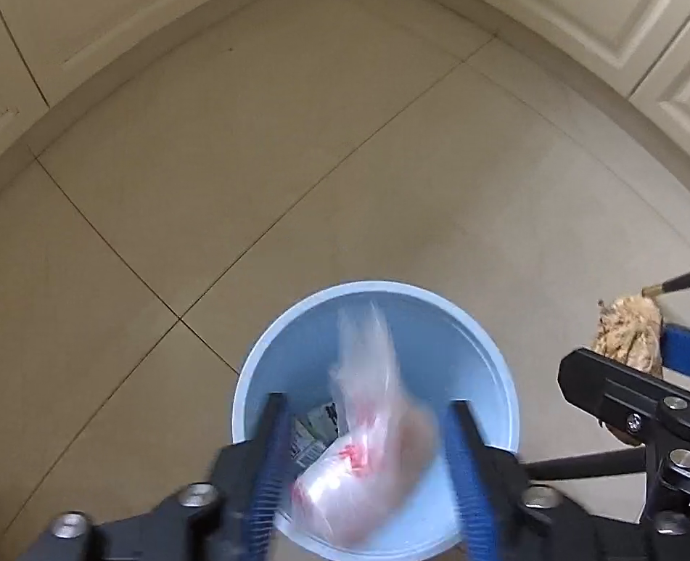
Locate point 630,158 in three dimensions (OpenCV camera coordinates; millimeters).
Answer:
(724, -319, 987)

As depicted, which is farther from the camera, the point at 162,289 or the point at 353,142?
the point at 353,142

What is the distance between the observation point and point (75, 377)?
673 millimetres

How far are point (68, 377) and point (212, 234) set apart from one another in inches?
14.21

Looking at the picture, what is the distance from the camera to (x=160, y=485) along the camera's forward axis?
0.630m

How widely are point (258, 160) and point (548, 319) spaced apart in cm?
63.1

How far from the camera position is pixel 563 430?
0.722 meters

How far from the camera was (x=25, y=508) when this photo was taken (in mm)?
573

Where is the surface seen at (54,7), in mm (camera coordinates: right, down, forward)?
(-502, -468, 568)

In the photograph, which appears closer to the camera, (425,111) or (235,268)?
(235,268)

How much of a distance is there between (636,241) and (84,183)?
3.911 ft

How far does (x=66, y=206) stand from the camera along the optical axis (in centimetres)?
77.8

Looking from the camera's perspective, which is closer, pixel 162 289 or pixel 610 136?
pixel 162 289

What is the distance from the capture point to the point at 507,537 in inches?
2.49

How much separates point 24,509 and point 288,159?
2.679 ft

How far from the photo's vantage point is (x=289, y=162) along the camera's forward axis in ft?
2.869

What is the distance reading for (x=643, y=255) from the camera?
0.892 meters
